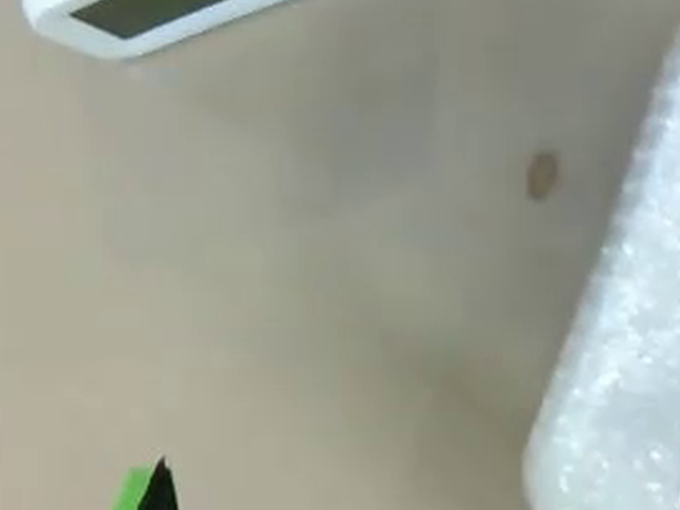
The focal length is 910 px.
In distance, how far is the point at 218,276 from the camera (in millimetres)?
336

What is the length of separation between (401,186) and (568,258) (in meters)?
0.063

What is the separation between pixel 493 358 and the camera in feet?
1.003

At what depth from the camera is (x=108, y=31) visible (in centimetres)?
31.0

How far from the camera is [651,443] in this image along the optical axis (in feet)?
0.710

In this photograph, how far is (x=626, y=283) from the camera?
0.717 ft

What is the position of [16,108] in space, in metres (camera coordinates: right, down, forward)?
(-0.137, -0.061, 0.363)

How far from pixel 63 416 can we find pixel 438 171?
0.598 feet

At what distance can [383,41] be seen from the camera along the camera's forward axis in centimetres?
31.5

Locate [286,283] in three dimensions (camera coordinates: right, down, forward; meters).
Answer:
(-0.020, 0.010, 0.328)

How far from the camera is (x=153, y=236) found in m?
0.344

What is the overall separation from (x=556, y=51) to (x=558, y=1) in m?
0.018

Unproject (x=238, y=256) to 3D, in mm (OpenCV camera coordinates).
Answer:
(-37, 1, 333)

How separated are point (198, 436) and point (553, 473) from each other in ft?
0.520

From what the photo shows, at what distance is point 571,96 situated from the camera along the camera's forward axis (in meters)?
0.296

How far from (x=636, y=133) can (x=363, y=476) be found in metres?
0.153

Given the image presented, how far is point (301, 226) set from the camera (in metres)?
0.326

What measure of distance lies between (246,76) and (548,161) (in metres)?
0.115
